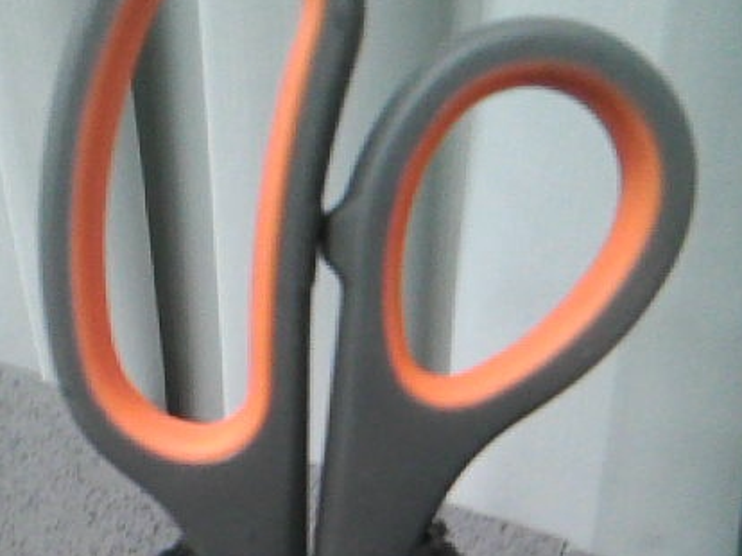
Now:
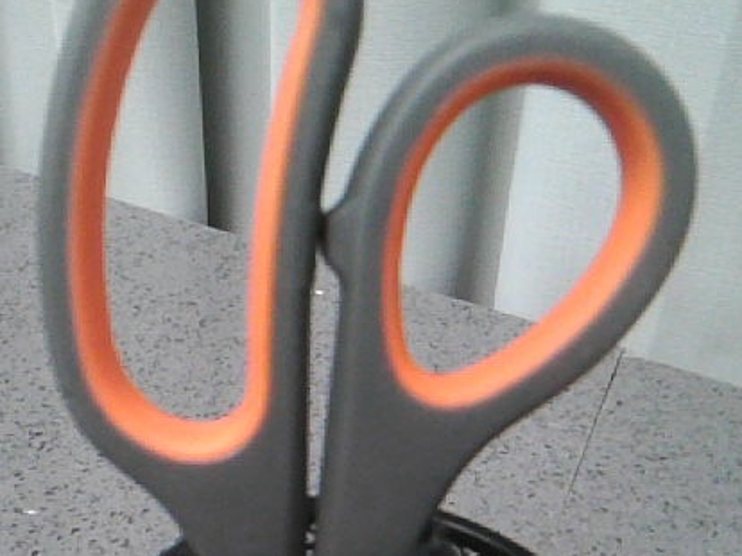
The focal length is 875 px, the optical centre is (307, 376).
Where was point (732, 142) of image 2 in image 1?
[647, 360]
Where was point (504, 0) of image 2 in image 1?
[433, 221]
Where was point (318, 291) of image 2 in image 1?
hidden
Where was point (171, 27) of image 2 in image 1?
[126, 241]
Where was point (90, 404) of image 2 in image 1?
moved
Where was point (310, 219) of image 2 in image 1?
on the gripper
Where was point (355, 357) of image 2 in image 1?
moved
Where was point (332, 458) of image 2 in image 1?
on the gripper
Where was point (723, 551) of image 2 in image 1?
out of view
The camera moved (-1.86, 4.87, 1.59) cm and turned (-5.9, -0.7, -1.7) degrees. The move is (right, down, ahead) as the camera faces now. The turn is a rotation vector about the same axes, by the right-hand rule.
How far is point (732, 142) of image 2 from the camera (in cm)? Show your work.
Same point in image 1: (647, 360)
Lens distortion: small
With the camera's turn undone = (647, 360) rotated by (5.9, 0.7, 1.7) degrees = (663, 280)
Shift in y = 280 - 142 = 138 px
Pixels from centre = 280 - 376 = -96 px
Depth = (focal length · move down - pixels from centre · move ahead) / shift = (875 · 4.87 - (-96) · 1.59) / 138 = (4261.25 - (-152.64)) / 138 = 4413.89 / 138 = 32.0 cm
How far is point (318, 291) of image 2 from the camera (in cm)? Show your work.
Same point in image 1: hidden, so can't triangulate
Depth ≈ 41.4 cm
